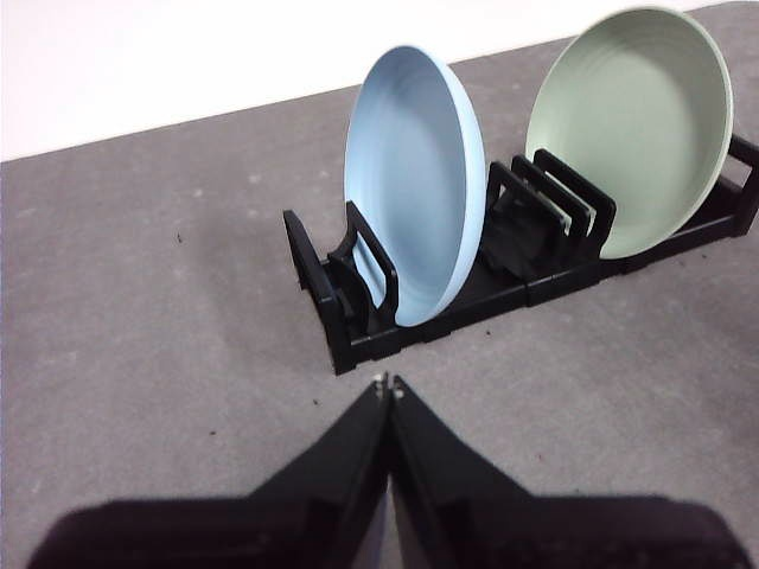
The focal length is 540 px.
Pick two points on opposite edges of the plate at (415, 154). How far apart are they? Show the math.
True size ≈ 18.5 cm
Edge pixels: (415, 48), (415, 324)
Apparent size = 324 − 48 = 276 px
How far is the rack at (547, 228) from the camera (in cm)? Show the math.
True size ≈ 13.0 cm
Edge pixels: (514, 158), (548, 299)
Apparent size = √((548 − 514)² + (299 − 158)²) = 145 px
Depth = focal length × true size ÷ apparent size = 540 × 13.0 ÷ 145 = 48.4 cm
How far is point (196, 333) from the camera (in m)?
0.440
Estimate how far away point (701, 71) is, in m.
0.392
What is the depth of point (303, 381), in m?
0.400
